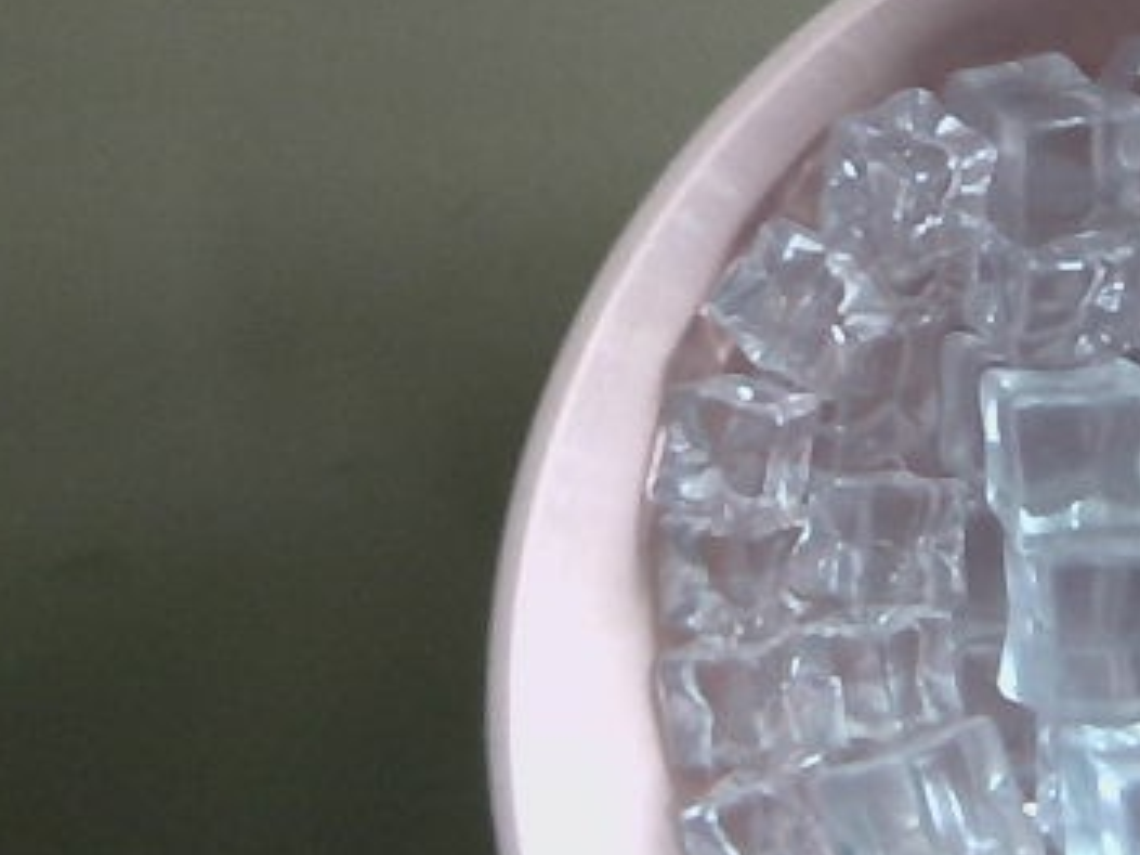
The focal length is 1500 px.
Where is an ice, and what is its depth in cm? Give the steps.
Location: (1066, 131)
Opposite edges: (1036, 58), (1074, 232)
Apparent size = √((1074 - 1036)² + (232 - 58)²) = 178 px
Physical size ≈ 2.7 cm
Depth = focal length × physical size / apparent size = 1500 × 2.7 / 178 = 22.8 cm
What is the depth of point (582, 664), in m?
0.201
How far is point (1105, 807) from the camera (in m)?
0.214
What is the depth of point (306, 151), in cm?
27.1
